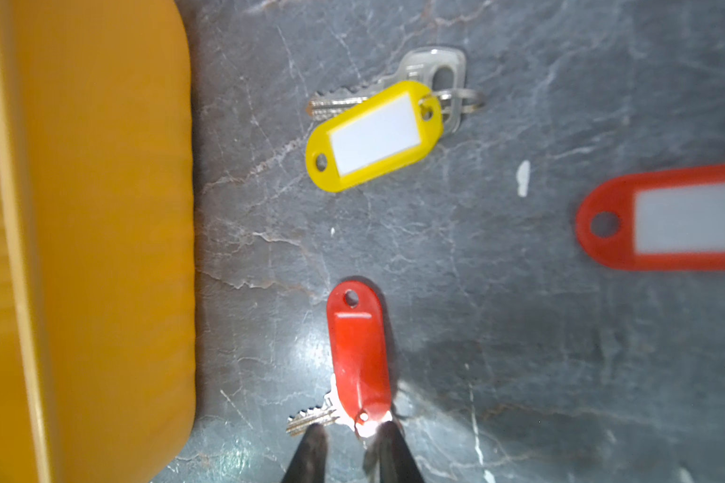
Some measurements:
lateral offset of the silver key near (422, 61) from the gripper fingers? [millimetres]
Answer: right 19
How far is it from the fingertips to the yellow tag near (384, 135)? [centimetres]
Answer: 8.4
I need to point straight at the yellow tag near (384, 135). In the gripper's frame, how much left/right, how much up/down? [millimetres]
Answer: right 9 / up 74
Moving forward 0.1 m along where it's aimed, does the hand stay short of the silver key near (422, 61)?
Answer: no
